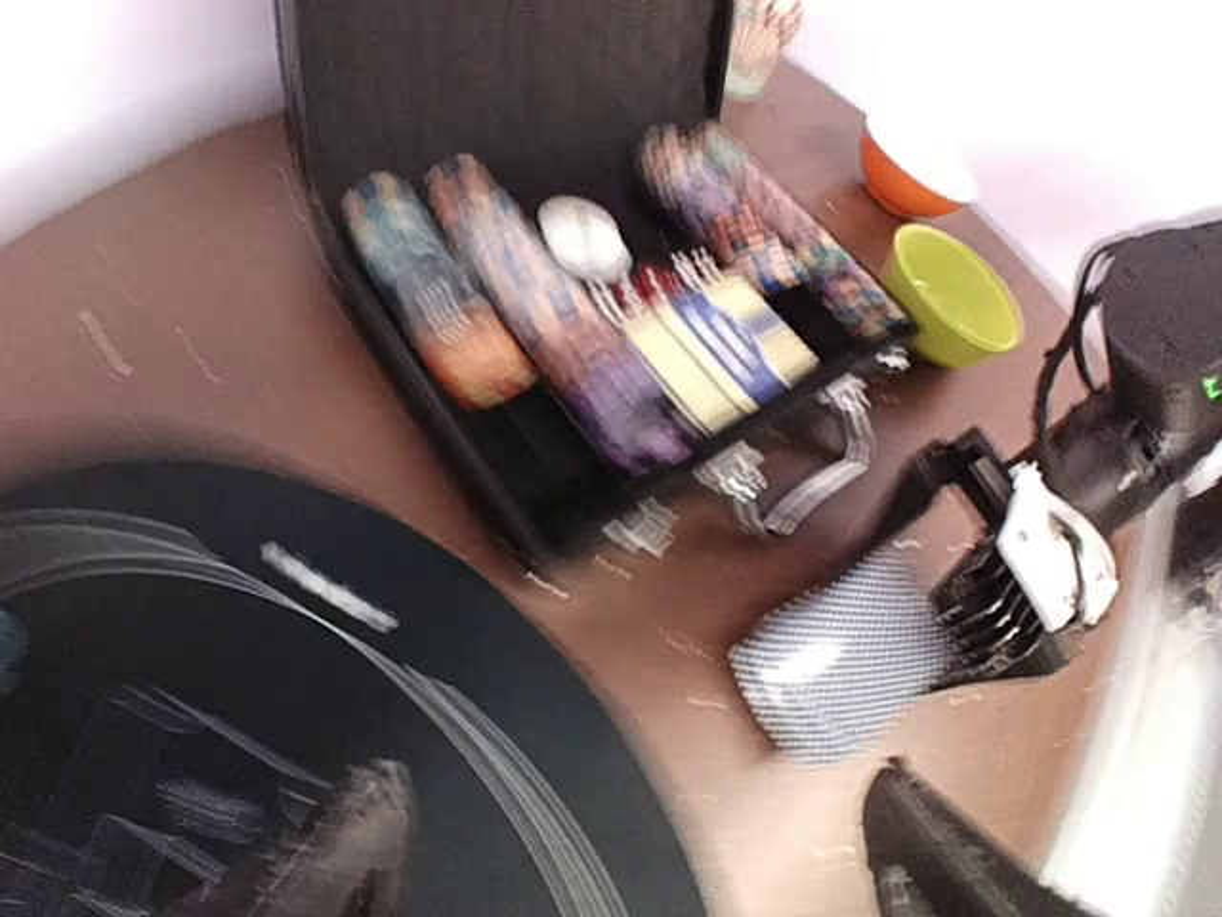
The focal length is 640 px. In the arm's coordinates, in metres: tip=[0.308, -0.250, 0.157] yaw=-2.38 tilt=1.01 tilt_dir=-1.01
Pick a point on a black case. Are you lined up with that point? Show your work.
Black case: at (545, 86)
Going straight down, the gripper lands at: (523, 814)
Error right in the picture ≈ -0.035 m, after correcting for the viewing angle (in raw pixels, the point is right of the landing spot)
Error up in the picture ≈ 0.349 m
Picture right, in the arm's axes = (cos(yaw), sin(yaw)) = (cos(-2.38), sin(-2.38)) = (-0.724, -0.690)
Picture up, in the arm's axes = (-sin(yaw), cos(yaw)) = (0.690, -0.724)
Move = error right * picture right + error up * picture up = -0.035 * (-0.724, -0.690) + 0.349 * (0.690, -0.724) = (0.266, -0.229) m
New position = tip + move = (0.308, -0.250) + (0.266, -0.229) = (0.574, -0.479) m
Length of the move = sqrt(0.266^2 + (-0.229)^2) = 0.351 m
Lined up (within 0.02 m)? 0.351 >= 0.02, so no
